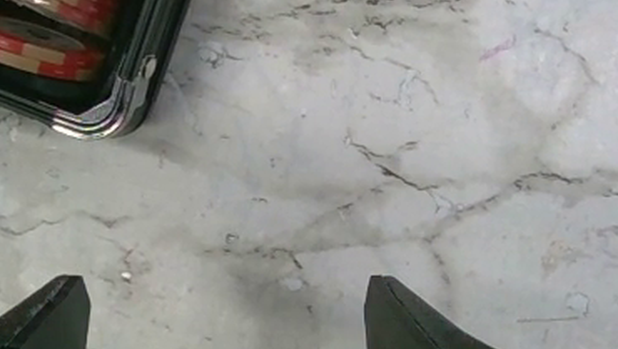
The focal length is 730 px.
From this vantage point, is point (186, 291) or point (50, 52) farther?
point (186, 291)

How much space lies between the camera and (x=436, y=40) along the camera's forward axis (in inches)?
8.37

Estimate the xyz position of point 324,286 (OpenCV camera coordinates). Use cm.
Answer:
(0.5, 3.4, 22.0)

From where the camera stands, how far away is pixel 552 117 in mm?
212

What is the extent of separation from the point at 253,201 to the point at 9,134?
81 mm

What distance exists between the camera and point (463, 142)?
0.214 metres

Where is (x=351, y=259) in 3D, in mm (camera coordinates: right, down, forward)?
(12, 26, 219)

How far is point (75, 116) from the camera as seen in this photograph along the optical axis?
0.188 metres

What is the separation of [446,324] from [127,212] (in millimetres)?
133

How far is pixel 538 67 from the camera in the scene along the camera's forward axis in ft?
0.692

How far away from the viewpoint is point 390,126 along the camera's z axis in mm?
215

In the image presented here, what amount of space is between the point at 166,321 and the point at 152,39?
0.293 ft

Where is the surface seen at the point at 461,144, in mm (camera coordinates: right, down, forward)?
(44, -9, 214)

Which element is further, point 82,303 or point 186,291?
point 186,291

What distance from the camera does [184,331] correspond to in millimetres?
225

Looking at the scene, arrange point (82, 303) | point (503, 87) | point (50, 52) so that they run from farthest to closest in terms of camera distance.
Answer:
point (503, 87)
point (50, 52)
point (82, 303)

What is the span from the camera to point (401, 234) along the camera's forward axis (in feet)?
0.713

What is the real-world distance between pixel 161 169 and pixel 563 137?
118 millimetres

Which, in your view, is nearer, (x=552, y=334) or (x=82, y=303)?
(x=82, y=303)

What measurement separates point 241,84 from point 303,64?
19mm

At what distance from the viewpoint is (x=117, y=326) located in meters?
0.226

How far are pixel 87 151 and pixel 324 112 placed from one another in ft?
0.245

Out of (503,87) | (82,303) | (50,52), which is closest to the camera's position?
(82,303)
